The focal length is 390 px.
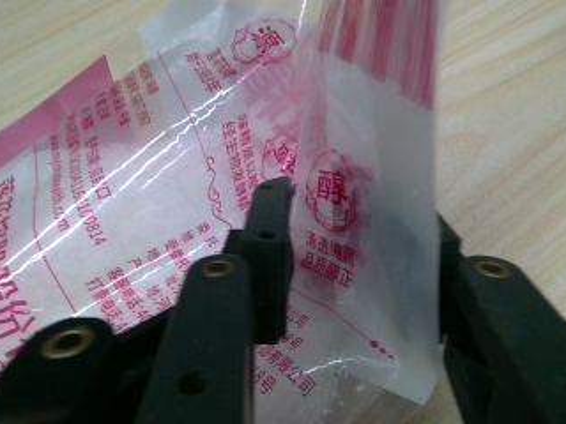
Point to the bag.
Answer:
[358,177]

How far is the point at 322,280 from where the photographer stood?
0.093 metres

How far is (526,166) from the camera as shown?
0.115 meters

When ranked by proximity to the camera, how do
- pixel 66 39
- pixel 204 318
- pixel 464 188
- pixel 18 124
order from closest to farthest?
pixel 204 318 < pixel 464 188 < pixel 18 124 < pixel 66 39

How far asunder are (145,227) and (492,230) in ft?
0.342

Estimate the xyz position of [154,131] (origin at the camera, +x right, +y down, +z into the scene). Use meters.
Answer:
(-0.048, -0.030, 0.149)

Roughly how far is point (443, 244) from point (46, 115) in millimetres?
164

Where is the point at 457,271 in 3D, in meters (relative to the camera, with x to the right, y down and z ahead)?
(0.033, 0.011, 0.071)

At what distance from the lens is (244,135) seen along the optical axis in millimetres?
134

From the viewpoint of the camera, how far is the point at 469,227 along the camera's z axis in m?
0.111

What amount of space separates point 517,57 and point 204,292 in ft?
0.449

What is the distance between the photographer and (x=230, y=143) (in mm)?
133

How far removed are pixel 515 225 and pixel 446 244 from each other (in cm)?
4.9

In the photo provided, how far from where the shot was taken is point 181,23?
0.567 feet

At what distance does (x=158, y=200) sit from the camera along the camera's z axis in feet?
0.412

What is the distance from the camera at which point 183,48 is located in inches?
6.50

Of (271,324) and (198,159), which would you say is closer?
(271,324)

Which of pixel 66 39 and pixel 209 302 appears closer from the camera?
pixel 209 302
